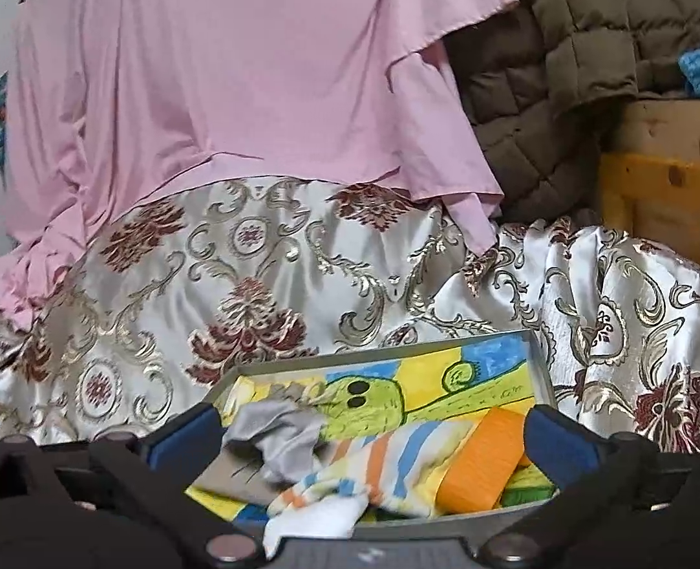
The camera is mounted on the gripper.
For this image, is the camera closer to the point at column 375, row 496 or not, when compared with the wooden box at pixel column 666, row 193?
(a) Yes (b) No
(a)
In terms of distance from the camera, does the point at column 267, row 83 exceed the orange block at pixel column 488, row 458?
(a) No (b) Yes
(b)
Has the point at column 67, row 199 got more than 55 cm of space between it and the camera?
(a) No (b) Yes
(b)
